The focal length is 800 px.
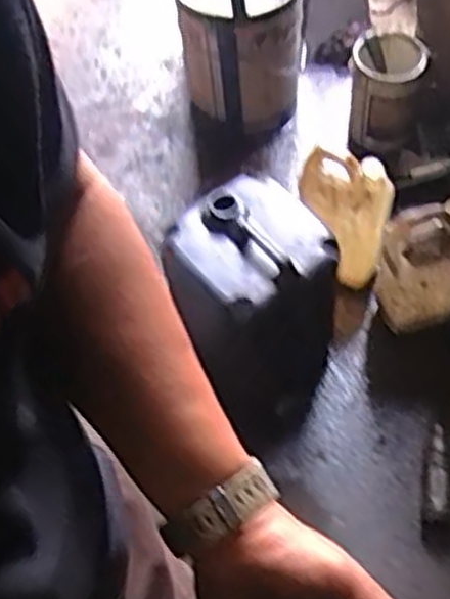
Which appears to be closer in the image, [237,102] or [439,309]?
[439,309]

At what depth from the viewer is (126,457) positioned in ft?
1.614

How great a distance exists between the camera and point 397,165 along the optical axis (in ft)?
6.300

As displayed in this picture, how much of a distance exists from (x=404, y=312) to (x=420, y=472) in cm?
32.1

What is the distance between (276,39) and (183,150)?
1.214ft

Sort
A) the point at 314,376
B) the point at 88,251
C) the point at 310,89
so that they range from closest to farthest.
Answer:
the point at 88,251, the point at 314,376, the point at 310,89

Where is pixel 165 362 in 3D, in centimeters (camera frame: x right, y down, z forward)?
(-3.5, 3.7, 47.1)

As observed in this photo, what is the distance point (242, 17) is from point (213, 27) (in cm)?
7.7

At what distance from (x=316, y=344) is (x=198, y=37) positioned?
2.432 feet

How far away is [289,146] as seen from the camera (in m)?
1.932

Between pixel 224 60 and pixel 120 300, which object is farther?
pixel 224 60

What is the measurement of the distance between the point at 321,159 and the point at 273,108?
15.79 inches

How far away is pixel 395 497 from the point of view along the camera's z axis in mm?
1444

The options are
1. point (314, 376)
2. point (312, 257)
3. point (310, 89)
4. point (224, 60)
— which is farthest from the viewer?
point (310, 89)

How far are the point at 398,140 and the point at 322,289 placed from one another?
0.685m

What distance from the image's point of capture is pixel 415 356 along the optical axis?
1676 mm

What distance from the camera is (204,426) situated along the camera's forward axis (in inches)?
18.85

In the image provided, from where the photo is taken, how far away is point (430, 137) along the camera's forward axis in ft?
6.641

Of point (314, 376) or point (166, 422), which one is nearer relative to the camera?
point (166, 422)

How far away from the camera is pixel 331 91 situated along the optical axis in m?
2.108

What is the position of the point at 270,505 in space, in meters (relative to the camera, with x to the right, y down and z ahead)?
(0.027, 0.124, 0.476)

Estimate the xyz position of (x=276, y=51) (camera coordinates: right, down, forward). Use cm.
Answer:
(11.6, -54.1, 181.9)

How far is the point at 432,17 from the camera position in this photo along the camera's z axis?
6.344 ft
